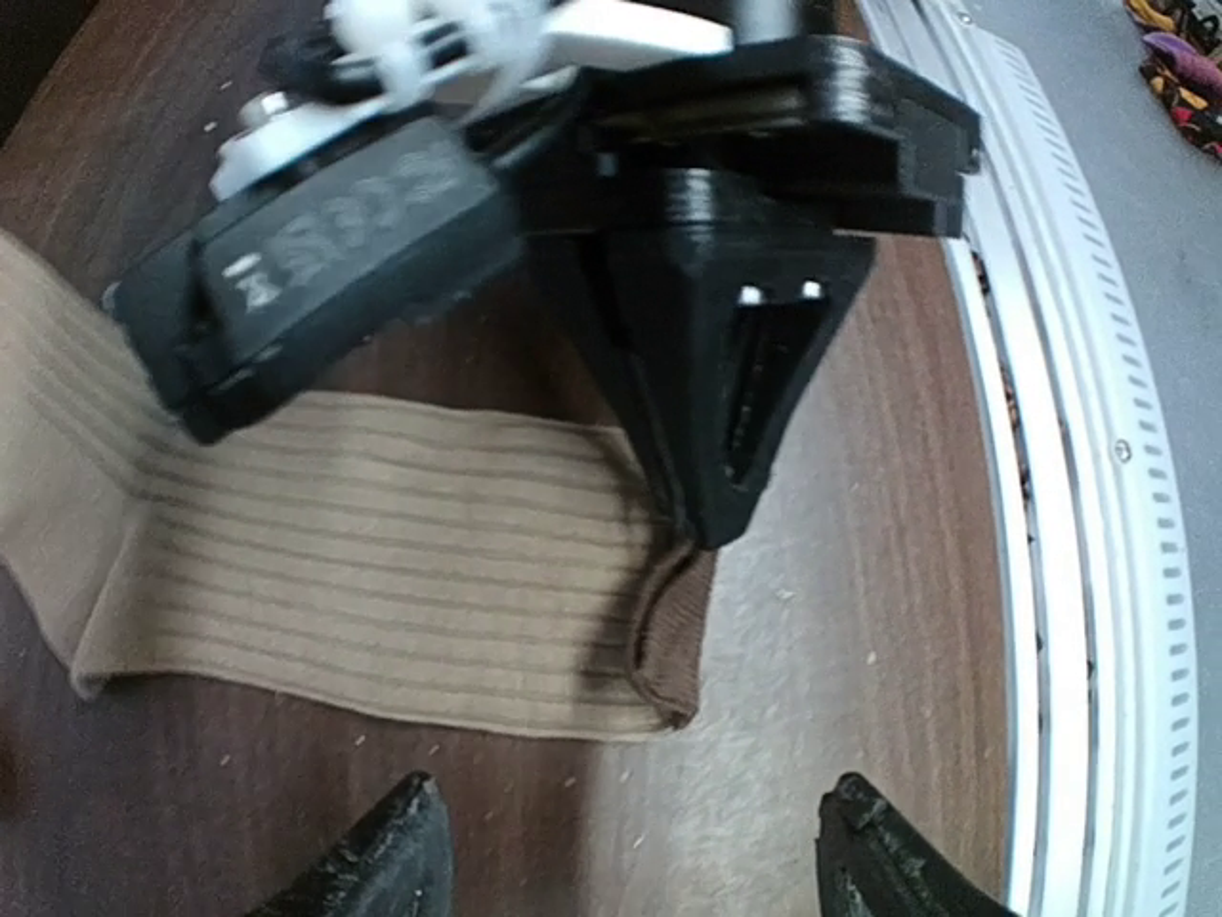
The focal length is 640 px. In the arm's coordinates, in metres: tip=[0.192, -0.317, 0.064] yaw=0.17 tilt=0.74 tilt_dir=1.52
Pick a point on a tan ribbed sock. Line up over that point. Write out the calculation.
Tan ribbed sock: at (371, 554)
Going straight down, the gripper lands at: (587, 761)
Gap right in the picture ≈ -0.054 m
Gap up in the picture ≈ 0.048 m
Picture right, in the arm's axes = (cos(yaw), sin(yaw)) = (cos(0.17), sin(0.17)) = (0.986, 0.169)
Picture up, in the arm's axes = (-sin(yaw), cos(yaw)) = (-0.169, 0.986)
Move = gap right × picture right + gap up × picture up = -0.054 × (0.986, 0.169) + 0.048 × (-0.169, 0.986) = (-0.061, 0.038) m
Target = tip + move = (0.192, -0.317) + (-0.061, 0.038) = (0.131, -0.279) m
Length of the move = √((-0.061)² + 0.038²) = 0.072 m
Lined up before moving (within 0.02 m)? 0.072 ≥ 0.02, so no
